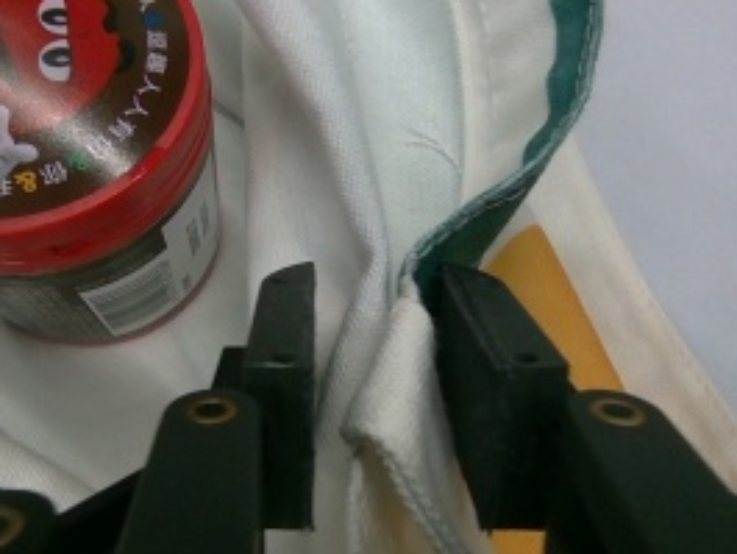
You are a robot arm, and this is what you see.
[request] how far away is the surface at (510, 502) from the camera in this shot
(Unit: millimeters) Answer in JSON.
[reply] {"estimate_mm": 74}
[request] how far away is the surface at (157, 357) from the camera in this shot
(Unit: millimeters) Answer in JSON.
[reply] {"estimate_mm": 152}
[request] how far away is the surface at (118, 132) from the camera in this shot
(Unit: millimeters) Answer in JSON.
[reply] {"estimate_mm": 91}
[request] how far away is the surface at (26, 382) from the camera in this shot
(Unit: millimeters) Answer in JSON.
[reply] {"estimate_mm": 143}
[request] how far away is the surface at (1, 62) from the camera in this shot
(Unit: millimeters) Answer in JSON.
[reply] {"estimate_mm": 89}
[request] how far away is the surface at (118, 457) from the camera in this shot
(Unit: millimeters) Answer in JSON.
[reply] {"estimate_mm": 138}
